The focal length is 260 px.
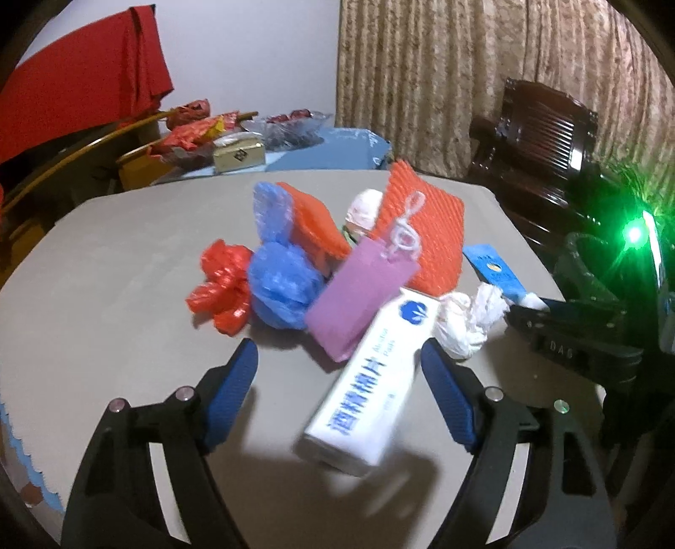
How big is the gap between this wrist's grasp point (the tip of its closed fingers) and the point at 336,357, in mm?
31

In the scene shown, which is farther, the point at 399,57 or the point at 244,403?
the point at 399,57

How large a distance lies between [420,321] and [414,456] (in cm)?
8.5

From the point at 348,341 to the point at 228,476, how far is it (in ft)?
0.386

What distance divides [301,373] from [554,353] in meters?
0.169

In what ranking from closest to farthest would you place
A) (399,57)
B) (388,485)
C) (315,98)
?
1. (388,485)
2. (399,57)
3. (315,98)

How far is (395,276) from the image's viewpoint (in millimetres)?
144

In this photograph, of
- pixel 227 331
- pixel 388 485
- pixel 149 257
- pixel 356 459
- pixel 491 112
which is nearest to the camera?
pixel 356 459

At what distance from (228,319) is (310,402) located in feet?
0.317

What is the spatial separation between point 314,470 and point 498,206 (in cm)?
48.3

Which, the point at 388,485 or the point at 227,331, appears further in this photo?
the point at 227,331

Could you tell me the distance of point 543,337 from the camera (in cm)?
12.4

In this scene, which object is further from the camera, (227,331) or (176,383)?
(227,331)

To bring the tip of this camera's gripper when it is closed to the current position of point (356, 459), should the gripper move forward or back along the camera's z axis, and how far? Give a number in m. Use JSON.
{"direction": "back", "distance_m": 0.045}

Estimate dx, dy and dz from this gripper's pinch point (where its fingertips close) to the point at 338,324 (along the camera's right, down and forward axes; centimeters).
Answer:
(-0.1, -0.6, 2.5)

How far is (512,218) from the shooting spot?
104.9 cm

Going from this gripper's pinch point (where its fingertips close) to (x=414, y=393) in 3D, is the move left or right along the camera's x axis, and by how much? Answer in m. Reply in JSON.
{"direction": "right", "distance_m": 0.050}

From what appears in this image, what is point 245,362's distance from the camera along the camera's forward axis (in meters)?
0.095

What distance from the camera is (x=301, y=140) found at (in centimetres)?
65.1

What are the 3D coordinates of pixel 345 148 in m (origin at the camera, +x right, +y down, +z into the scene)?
(0.014, -0.348, 0.648)

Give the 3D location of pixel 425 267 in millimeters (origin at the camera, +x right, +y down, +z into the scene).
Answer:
(64, -7, 188)

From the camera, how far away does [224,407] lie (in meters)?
0.071

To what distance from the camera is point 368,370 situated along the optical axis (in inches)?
4.45

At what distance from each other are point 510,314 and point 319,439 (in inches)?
7.68

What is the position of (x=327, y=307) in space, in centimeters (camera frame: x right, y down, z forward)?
(-0.8, 1.9, 16.0)

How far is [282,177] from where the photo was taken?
0.461 metres

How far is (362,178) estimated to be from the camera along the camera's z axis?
0.448 m
